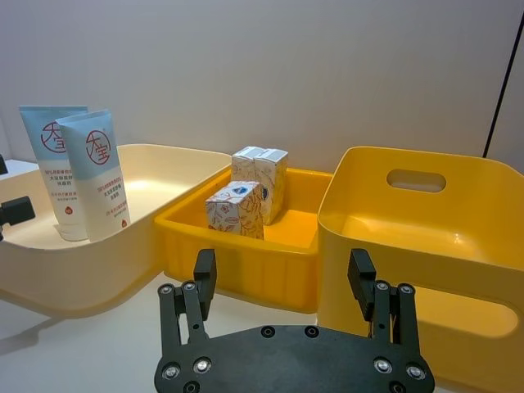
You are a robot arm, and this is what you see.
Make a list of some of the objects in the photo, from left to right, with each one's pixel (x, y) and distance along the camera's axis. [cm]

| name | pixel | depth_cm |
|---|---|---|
| cream plastic bin | [42, 272] | 28.5 |
| blue white tube | [47, 144] | 39.5 |
| blue white tube | [91, 146] | 34.1 |
| small patterned box | [236, 208] | 30.9 |
| small patterned box | [242, 161] | 46.4 |
| small patterned box | [270, 165] | 44.5 |
| yellow plastic bin | [281, 269] | 30.7 |
| yellow plastic bin | [449, 227] | 46.9 |

